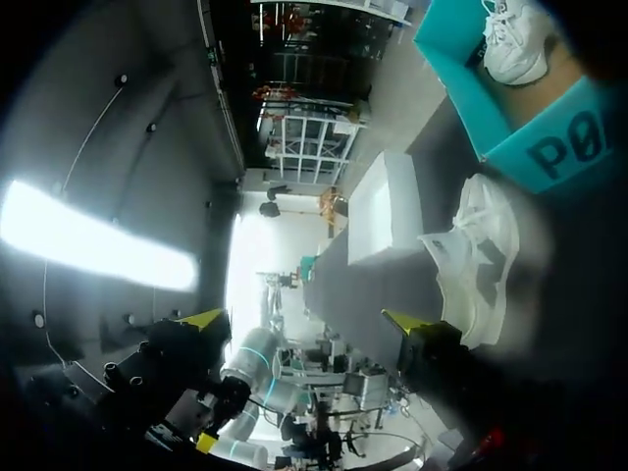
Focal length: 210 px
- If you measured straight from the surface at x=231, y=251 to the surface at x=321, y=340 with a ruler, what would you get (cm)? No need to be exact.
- 282 cm
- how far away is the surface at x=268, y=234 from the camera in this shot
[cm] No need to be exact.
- 484 cm
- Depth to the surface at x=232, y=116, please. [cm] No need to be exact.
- 350 cm
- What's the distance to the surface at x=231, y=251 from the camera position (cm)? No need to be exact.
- 462 cm
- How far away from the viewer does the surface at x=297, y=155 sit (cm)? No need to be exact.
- 403 cm
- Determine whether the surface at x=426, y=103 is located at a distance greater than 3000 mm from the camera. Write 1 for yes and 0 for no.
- 0
